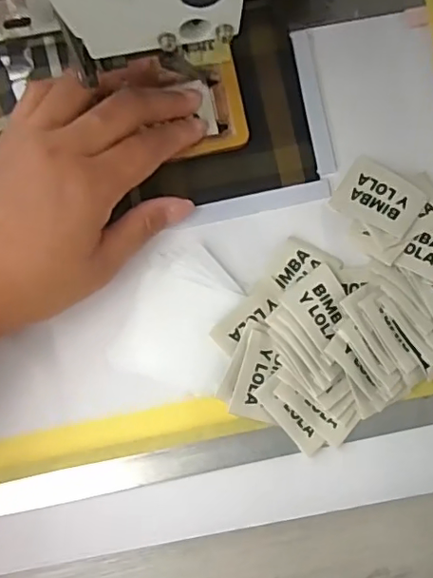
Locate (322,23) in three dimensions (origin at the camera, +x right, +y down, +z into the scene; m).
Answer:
(0.065, -0.148, 0.342)

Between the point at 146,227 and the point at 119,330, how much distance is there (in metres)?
0.06

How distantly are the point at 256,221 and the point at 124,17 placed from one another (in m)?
0.12

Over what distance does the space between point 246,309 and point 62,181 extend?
111mm

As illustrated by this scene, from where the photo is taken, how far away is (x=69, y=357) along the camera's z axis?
31.1cm

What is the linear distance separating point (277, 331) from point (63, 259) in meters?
0.12

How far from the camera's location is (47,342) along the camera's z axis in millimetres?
314

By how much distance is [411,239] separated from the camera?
30.1 cm

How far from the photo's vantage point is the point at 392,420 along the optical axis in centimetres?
28.5

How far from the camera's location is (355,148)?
325 millimetres

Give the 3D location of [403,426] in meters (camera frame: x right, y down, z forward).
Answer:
(0.108, 0.080, 0.285)

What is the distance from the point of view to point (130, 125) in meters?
0.29

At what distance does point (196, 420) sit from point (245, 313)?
6.7cm

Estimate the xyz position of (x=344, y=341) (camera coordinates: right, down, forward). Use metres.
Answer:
(0.072, 0.031, 0.286)

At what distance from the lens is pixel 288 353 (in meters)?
0.29

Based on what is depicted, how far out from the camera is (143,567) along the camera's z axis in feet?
0.98

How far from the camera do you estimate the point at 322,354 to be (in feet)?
0.94

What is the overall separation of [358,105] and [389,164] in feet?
0.13
